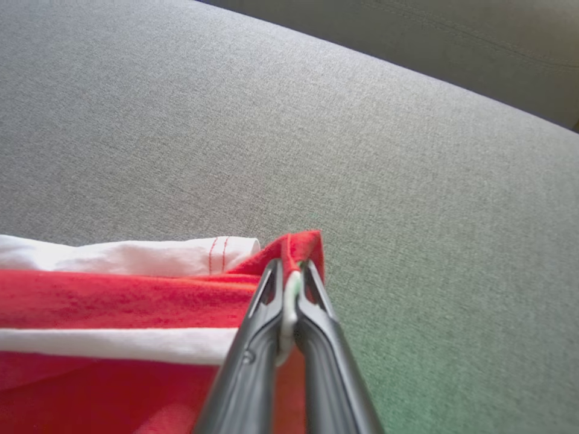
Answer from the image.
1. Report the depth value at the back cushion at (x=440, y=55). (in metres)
The depth of the back cushion at (x=440, y=55) is 0.317 m.
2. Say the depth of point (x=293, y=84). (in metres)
The camera is separated from point (x=293, y=84) by 0.219 m.
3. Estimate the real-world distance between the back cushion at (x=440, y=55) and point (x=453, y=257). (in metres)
Measured point to point, the back cushion at (x=440, y=55) and point (x=453, y=257) are 0.255 m apart.
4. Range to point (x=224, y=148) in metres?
The distance between the lens and point (x=224, y=148) is 0.185 m.
